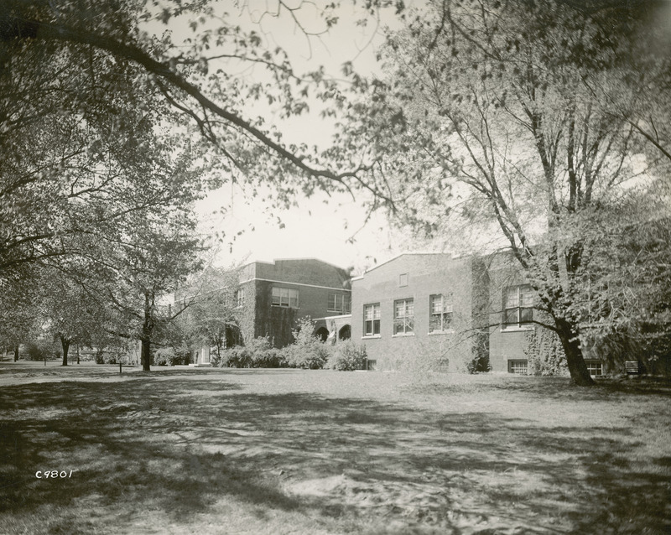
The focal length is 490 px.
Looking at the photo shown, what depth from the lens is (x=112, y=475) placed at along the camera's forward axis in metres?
5.52

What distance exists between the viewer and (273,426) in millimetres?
8227

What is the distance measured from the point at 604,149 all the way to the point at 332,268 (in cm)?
3590

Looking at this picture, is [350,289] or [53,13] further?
[350,289]

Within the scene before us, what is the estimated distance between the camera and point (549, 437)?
23.7 ft

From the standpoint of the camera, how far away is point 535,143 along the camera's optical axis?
48.1 ft

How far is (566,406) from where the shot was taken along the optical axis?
10797 mm

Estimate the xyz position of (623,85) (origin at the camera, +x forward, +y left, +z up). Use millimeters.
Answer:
(8633, -5035, 3173)

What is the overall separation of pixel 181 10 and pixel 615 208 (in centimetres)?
1058

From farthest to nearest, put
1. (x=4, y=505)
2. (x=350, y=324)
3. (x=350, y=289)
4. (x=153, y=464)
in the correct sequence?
1. (x=350, y=289)
2. (x=350, y=324)
3. (x=153, y=464)
4. (x=4, y=505)

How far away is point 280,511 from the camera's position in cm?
425

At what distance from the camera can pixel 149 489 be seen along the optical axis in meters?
4.98

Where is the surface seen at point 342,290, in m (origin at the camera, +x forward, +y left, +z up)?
(48.53, -0.70, -2.27)

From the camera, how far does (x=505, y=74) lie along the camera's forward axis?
36.3ft

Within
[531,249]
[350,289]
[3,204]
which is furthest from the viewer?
[350,289]

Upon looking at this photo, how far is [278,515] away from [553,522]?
2.24m

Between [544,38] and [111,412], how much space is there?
34.9 ft

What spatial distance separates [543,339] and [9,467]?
787 inches

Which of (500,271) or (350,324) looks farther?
(350,324)

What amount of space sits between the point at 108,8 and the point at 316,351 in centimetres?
2945

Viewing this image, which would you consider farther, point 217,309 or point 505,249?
point 217,309

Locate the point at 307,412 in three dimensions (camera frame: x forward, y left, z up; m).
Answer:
(10.05, 0.57, -2.94)

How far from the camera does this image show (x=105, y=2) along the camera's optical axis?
6.52m
